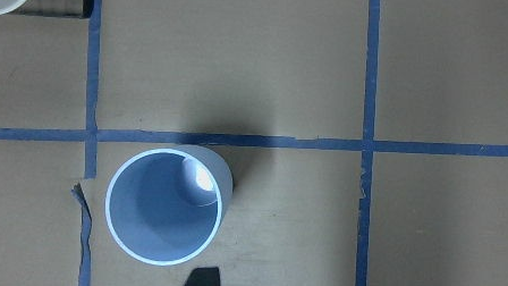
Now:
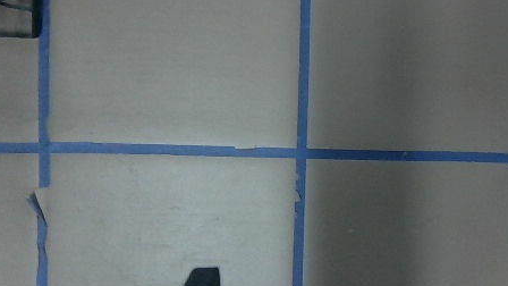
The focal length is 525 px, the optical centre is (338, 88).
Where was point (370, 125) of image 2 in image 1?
[443, 116]
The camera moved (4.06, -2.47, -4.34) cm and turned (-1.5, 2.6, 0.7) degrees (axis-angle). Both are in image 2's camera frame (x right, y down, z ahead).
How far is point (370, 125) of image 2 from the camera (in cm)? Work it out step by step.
Same point in image 1: (443, 116)
Lens distortion: small
With the camera's turn undone = (443, 116) rotated by (1.5, -2.6, -0.7) degrees = (419, 101)
Parallax in x = 419 - 370 = 49 px
Pixels from centre = 419 - 338 = 81 px
Depth = (focal length * move right - pixels from centre * move ahead) / parallax = (525 * 4.06 - 81 * (-4.34)) / 49 = (2131.5 - (-351.54)) / 49 = 2483.04 / 49 = 50.7 cm
